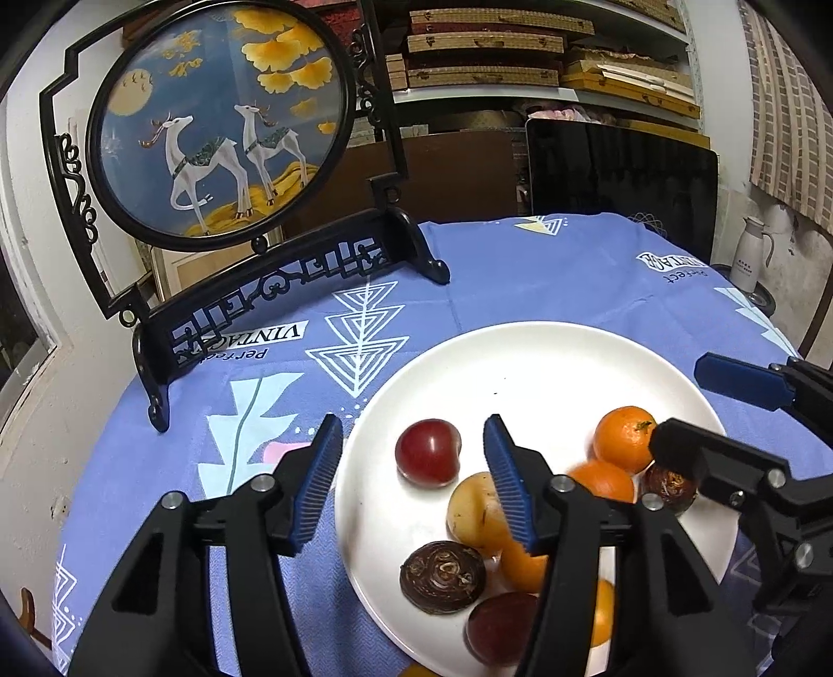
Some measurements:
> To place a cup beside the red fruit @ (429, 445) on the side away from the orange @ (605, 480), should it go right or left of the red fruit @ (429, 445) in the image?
left
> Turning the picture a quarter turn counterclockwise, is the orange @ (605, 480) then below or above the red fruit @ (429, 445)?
above
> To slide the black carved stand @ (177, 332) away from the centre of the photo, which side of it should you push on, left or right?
right
